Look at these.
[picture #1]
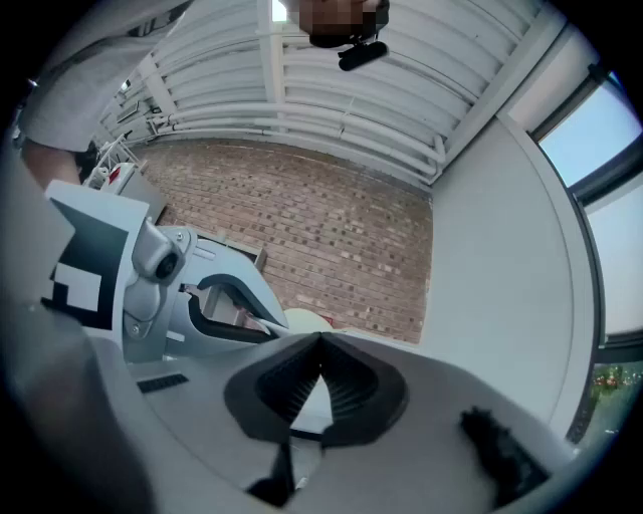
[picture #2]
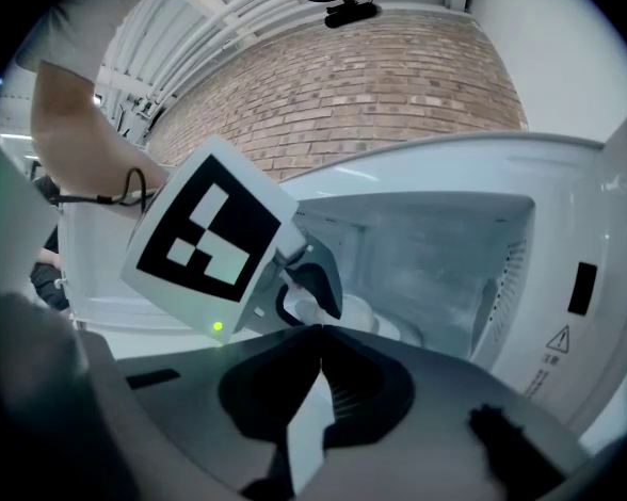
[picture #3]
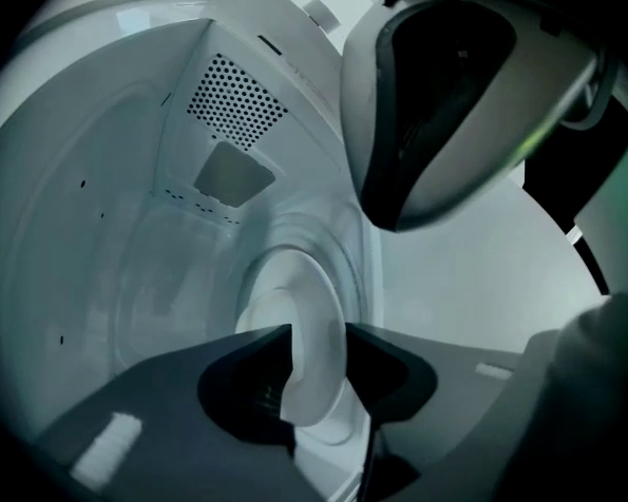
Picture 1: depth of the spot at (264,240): 44.5 inches
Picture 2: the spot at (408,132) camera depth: 16.5 inches
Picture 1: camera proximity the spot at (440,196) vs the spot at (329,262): the spot at (329,262)
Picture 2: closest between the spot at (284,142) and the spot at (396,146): the spot at (396,146)
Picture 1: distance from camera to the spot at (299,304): 40.5 inches
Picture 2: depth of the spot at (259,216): 2.9 inches
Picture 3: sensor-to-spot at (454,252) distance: 5.1 inches
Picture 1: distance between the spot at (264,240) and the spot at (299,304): 21.8 inches
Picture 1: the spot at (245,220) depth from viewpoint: 45.7 inches
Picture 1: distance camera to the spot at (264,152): 55.0 inches
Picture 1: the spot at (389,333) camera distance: 40.3 inches
